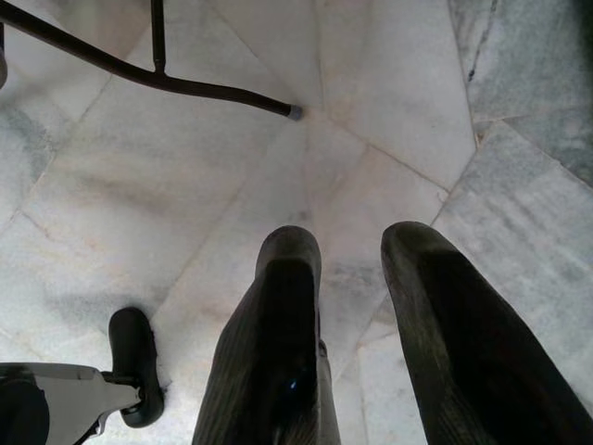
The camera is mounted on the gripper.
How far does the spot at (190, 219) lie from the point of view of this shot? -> 65.4 centimetres.
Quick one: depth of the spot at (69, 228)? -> 66.0 centimetres.
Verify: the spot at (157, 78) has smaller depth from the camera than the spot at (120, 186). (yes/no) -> Yes.
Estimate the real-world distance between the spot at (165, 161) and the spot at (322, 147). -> 27.9 centimetres.
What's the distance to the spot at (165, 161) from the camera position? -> 66.4 centimetres.
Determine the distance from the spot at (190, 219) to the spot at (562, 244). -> 64.8 centimetres.
